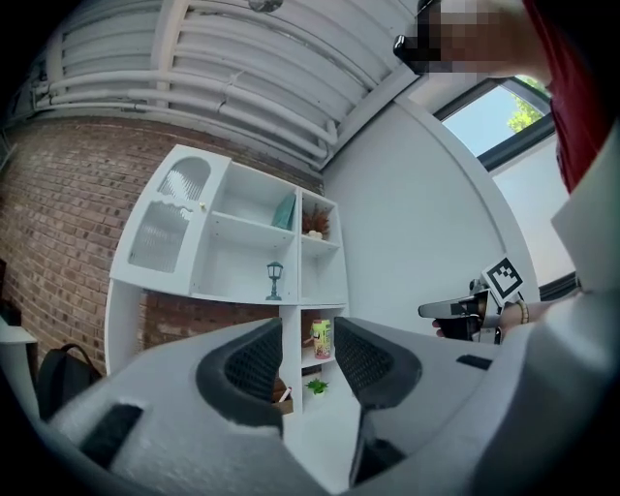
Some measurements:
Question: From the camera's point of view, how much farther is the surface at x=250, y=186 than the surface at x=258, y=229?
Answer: Around 0.153 meters.

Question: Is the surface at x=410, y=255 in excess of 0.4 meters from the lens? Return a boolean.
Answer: True

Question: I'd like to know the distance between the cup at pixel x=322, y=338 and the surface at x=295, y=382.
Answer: Around 0.219 meters.

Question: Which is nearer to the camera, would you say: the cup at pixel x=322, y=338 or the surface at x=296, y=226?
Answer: The cup at pixel x=322, y=338.

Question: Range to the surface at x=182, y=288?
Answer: Around 0.367 meters.

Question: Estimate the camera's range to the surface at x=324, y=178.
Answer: Around 1.610 meters.

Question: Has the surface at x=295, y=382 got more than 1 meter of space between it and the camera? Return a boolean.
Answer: False

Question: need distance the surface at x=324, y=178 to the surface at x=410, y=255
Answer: Around 1.293 meters.

